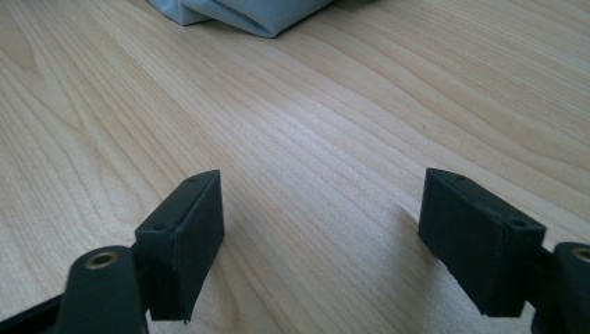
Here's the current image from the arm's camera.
1. Guess how far the cloth located at x=244, y=16 is from the lens.
A. 14.8 cm
B. 30.0 cm
A
2. Which object, the spot at x=206, y=14 or the spot at x=345, y=252, has more distance to the camera?
A. the spot at x=206, y=14
B. the spot at x=345, y=252
A
3. Estimate depth: the spot at x=120, y=183.
A. 15.6 cm
B. 11.0 cm
B
4. The spot at x=201, y=157 is further than the spot at x=434, y=209 by how much?
A. 7.1 cm
B. 3.5 cm
C. 0.8 cm
D. 1.7 cm
B
5. In terms of depth, which comes first from the camera: the spot at x=498, y=311 or the spot at x=361, y=258?
A. the spot at x=498, y=311
B. the spot at x=361, y=258
A
6. How far is the spot at x=498, y=311 to the cloth located at x=244, y=16?
A. 9.6 cm
B. 37.2 cm
C. 23.7 cm
D. 15.0 cm
D
7. How far is the spot at x=361, y=258 located from the spot at x=345, y=252? Answer in centimetres.
0.5 cm.
